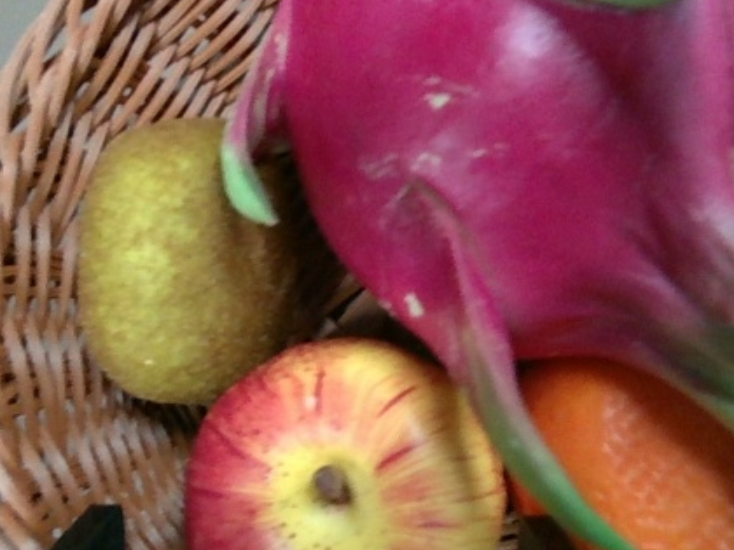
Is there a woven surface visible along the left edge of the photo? Yes, there is.
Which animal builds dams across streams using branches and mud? The beaver
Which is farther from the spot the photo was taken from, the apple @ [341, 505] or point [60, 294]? point [60, 294]
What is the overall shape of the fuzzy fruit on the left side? It is a rounded oval.
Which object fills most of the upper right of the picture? It is a dragon fruit.
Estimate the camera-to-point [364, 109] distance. 120 mm
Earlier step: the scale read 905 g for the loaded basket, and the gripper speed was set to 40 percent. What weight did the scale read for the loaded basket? 905 g
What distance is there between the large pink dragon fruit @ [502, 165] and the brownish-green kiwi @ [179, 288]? 75 mm
